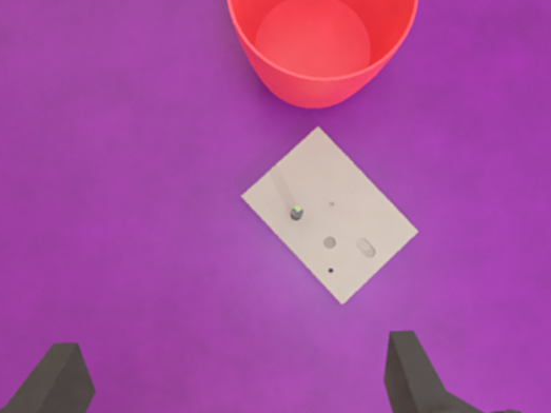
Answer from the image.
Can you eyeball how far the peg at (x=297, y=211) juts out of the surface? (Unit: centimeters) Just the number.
2.9
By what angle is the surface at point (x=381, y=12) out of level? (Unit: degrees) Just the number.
79
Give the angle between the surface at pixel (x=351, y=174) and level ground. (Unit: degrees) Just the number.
0
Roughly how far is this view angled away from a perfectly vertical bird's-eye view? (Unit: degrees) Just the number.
8
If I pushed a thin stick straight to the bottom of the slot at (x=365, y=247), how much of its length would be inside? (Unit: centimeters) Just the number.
0.5
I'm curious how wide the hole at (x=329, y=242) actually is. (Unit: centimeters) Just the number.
1.4
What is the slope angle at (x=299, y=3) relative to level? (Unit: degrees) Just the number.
0
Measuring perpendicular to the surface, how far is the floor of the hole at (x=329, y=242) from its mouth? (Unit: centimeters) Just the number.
0.7
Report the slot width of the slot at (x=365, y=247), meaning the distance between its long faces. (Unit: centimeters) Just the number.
1.4
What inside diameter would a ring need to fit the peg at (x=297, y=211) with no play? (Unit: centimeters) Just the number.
1.3
